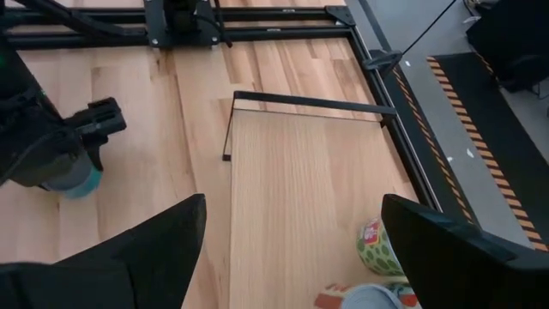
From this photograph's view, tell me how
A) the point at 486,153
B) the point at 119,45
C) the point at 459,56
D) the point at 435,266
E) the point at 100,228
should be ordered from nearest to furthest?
the point at 435,266 → the point at 100,228 → the point at 119,45 → the point at 486,153 → the point at 459,56

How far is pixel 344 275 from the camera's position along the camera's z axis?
283mm

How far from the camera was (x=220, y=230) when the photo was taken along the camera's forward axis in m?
0.41

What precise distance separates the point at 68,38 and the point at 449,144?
1898mm

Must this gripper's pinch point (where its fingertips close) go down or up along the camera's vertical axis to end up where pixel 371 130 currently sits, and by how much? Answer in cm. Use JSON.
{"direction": "up", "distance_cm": 5.1}

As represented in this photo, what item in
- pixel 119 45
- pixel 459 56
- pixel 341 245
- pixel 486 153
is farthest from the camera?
pixel 459 56

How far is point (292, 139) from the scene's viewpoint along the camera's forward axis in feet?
1.09

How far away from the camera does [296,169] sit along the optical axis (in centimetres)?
31.9

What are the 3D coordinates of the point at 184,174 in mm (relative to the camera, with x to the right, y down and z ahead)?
(-137, 29, 437)

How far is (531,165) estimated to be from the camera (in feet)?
5.83

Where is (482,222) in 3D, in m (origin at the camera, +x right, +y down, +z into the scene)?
(1.164, 0.369, 1.527)

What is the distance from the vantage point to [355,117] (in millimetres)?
374

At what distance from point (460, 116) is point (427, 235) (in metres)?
2.13

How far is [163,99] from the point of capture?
1.570ft

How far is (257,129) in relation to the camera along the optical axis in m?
0.33

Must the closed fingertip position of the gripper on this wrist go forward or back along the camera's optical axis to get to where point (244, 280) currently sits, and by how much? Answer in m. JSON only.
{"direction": "forward", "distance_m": 0.153}

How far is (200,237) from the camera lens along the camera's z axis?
98 millimetres

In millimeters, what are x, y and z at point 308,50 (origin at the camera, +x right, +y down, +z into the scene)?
(78, -228, 599)

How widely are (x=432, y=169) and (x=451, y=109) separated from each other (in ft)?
1.71

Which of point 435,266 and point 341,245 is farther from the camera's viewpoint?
point 341,245

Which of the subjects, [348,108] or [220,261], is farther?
[220,261]

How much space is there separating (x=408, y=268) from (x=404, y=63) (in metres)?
2.13

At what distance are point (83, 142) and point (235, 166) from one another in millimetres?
195

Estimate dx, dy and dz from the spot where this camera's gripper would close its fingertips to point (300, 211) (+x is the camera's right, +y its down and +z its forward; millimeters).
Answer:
(20, 41, 191)

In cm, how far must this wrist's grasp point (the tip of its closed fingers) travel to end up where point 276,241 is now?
18.6

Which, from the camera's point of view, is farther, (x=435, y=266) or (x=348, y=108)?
(x=348, y=108)

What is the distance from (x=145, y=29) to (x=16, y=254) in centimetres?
40.1
